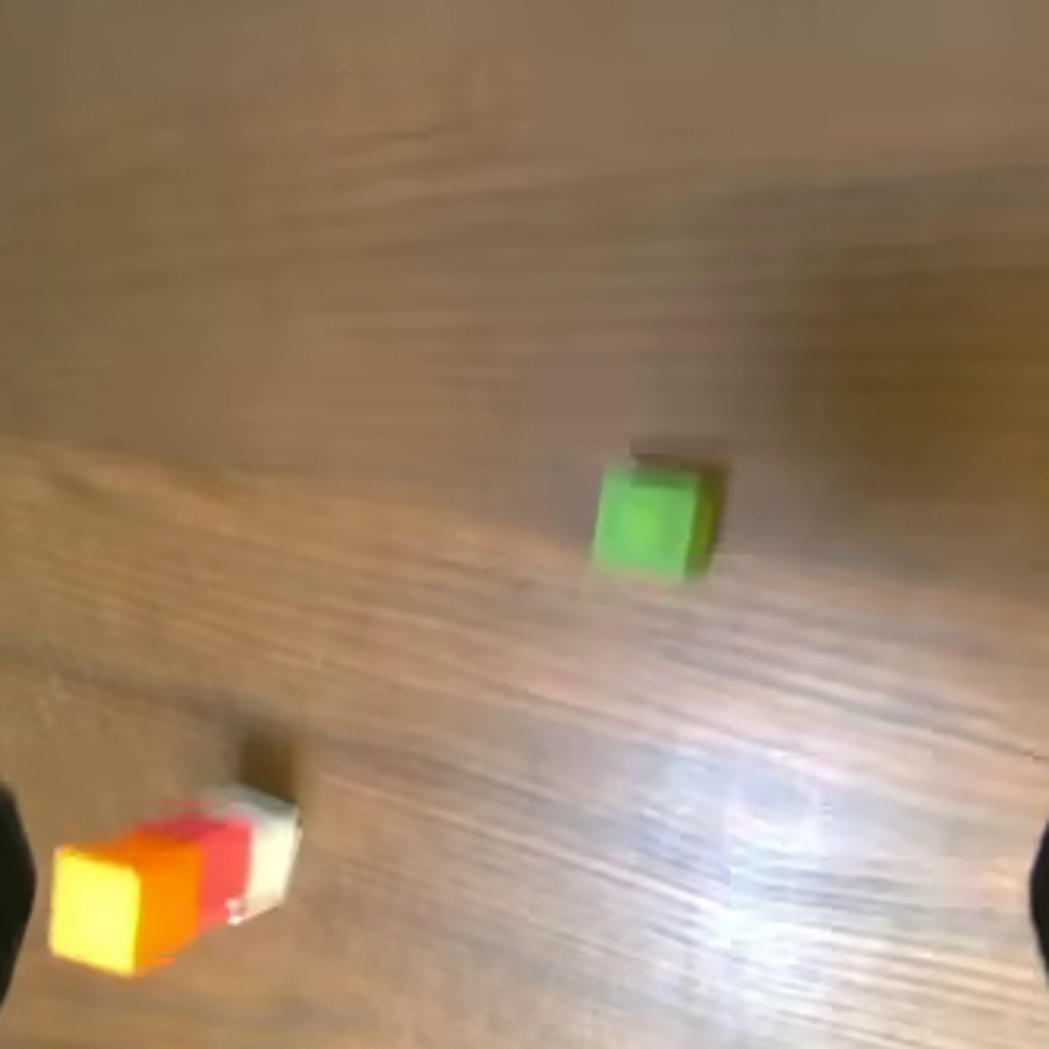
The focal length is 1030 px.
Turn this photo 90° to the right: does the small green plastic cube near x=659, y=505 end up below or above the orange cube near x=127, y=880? below
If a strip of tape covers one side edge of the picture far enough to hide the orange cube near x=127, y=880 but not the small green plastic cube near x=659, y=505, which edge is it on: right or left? left
